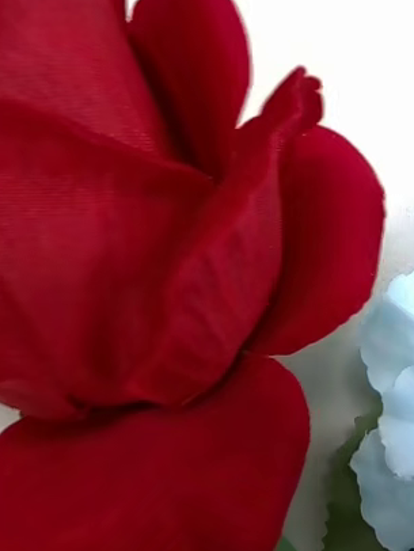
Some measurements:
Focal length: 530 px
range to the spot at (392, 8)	5.5 in
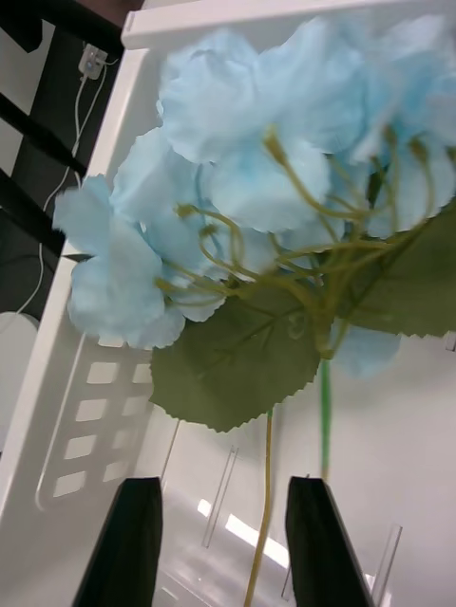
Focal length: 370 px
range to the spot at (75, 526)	10.3 in
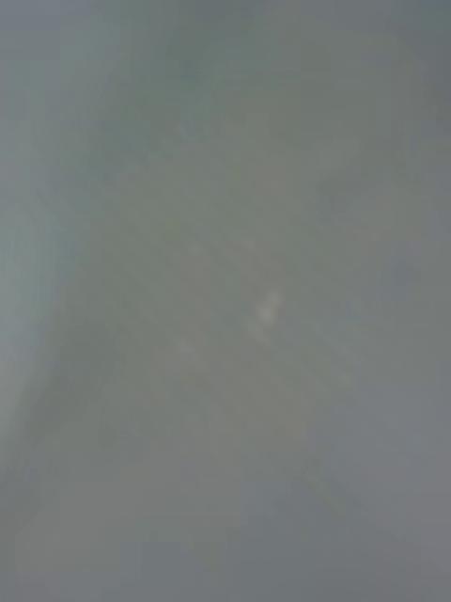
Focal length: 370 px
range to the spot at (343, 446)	16.5 in
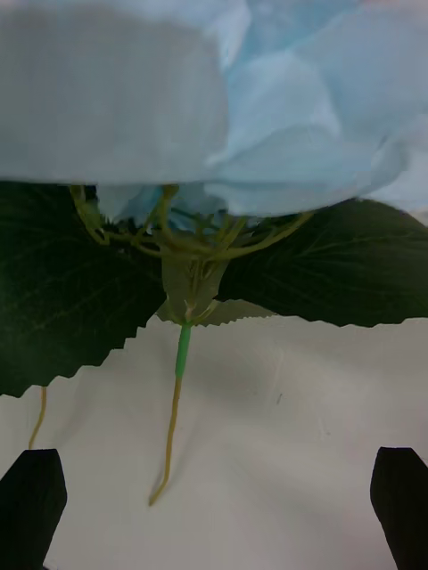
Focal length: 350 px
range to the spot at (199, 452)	8.8 in
